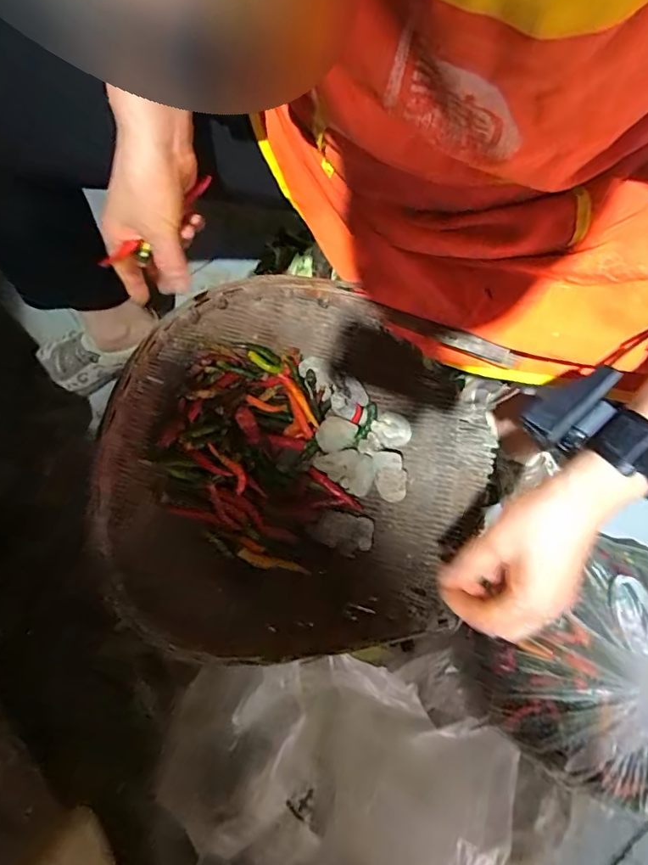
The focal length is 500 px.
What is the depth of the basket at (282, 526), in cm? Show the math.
Opposite edges: (93, 468), (493, 468)
Physical size ~ 36.5 cm
Size in the image = 493 - 93 = 400 px
Depth = focal length * physical size / size in the image = 500 * 36.5 / 400 = 45.6 cm
